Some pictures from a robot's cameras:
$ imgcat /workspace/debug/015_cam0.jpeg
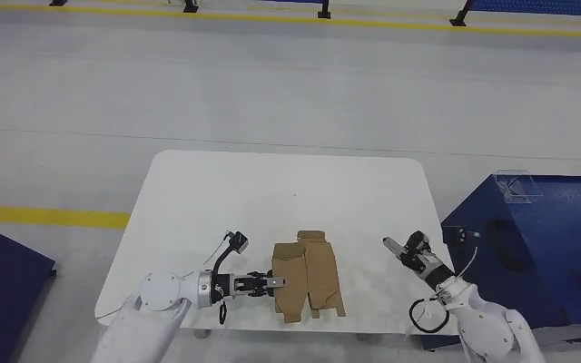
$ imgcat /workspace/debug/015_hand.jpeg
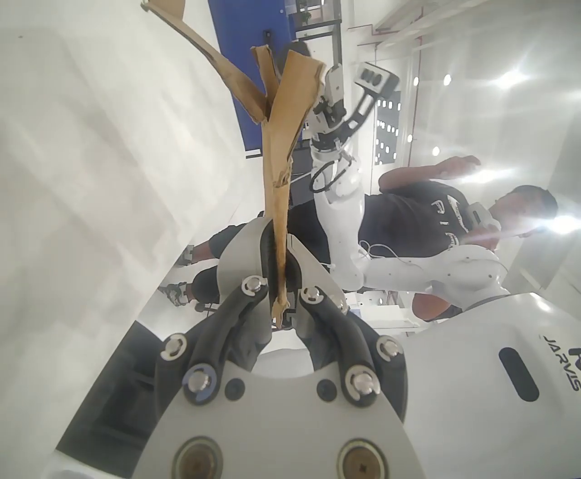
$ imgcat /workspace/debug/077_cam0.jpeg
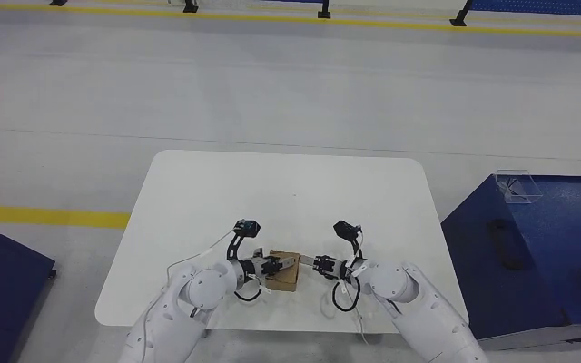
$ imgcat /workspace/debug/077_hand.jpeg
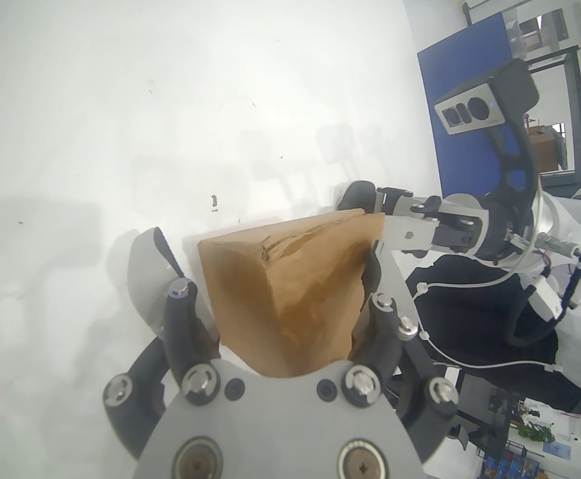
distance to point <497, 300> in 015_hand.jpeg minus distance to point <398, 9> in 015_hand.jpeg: -176.4 in.
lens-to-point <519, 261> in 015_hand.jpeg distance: 122.9 in.
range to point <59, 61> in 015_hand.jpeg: 5.8 in.
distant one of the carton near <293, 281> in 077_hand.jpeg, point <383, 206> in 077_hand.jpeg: Point <383, 206> in 077_hand.jpeg.
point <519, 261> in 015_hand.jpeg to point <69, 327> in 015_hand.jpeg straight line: 192.3 in.
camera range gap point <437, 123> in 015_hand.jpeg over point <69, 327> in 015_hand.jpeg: 204.1 in.
